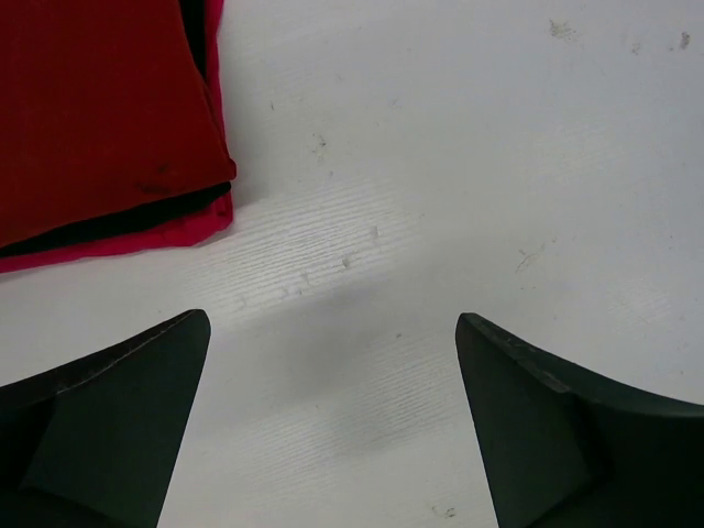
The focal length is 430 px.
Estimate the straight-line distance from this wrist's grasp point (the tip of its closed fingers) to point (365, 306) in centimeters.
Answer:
15.3

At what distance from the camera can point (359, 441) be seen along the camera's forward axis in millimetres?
300

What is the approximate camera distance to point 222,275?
298 millimetres

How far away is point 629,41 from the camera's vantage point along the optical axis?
0.310 meters

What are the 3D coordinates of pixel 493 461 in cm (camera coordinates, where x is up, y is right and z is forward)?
(-5.2, 4.0, 11.6)

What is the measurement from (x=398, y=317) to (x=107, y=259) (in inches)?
8.10

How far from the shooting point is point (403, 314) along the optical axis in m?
0.302

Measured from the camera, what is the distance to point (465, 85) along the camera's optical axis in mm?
305

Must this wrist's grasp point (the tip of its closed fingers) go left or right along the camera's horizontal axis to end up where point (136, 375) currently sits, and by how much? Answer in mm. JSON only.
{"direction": "left", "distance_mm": 44}

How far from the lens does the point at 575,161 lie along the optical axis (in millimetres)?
307

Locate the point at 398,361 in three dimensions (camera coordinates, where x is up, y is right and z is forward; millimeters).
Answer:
(-64, 36, 301)

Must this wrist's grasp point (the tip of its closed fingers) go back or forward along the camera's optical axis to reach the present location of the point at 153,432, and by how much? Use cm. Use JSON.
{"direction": "back", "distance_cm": 4.0}

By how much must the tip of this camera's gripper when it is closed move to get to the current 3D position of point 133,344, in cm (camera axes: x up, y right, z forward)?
(-0.2, -4.9, -4.1)

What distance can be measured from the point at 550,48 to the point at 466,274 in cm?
17.5

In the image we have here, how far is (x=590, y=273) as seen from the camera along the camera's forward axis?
30.7 cm

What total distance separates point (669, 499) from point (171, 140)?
23.2 centimetres

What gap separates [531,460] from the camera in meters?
0.092

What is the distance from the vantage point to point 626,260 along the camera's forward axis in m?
0.308

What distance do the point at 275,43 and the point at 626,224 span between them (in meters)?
0.282

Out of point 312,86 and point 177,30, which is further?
point 312,86

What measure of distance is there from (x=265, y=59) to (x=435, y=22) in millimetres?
124

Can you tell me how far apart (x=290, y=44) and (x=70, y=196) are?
178 millimetres

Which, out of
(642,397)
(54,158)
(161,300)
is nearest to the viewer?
(642,397)

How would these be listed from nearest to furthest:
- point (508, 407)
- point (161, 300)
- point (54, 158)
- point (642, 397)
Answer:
point (642, 397) < point (508, 407) < point (54, 158) < point (161, 300)

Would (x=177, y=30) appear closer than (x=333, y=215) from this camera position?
Yes

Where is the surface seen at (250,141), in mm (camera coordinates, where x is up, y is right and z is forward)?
(90, -68, 299)

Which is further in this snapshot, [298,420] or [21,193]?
[298,420]
